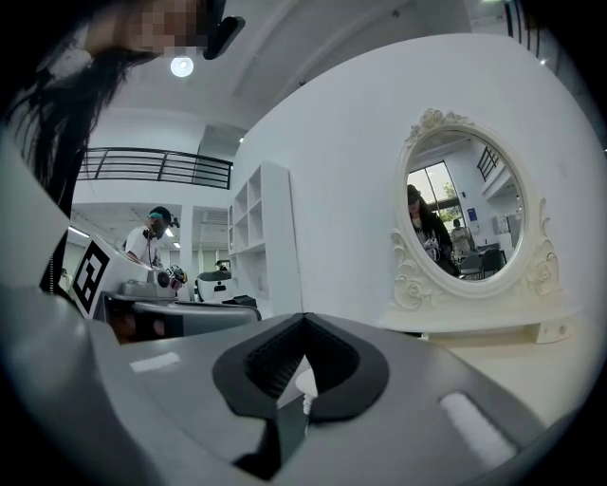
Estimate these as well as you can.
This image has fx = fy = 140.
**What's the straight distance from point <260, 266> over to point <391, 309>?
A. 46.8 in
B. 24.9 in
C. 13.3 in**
A. 46.8 in

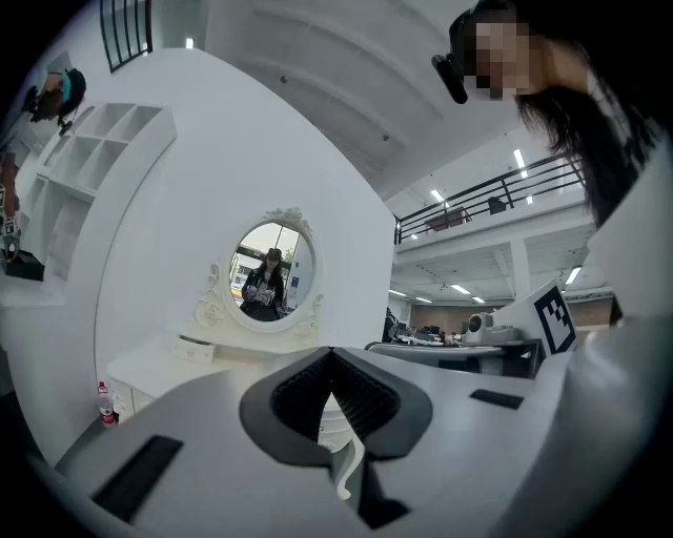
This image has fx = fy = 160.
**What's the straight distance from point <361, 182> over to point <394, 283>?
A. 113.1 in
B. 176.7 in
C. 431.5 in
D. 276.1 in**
B. 176.7 in

